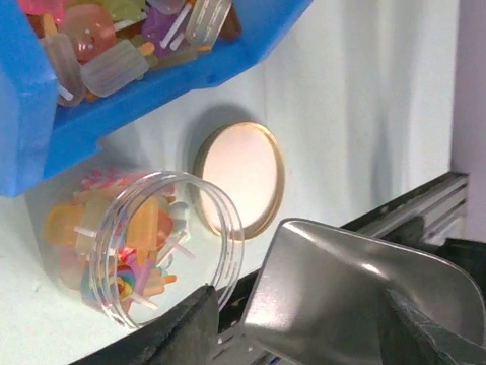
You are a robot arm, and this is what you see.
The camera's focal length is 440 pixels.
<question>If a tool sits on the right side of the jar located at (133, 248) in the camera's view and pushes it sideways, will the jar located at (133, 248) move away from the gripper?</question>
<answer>yes</answer>
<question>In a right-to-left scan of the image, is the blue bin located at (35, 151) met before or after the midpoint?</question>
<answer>after</answer>
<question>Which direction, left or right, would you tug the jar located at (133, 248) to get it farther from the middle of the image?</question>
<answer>left</answer>
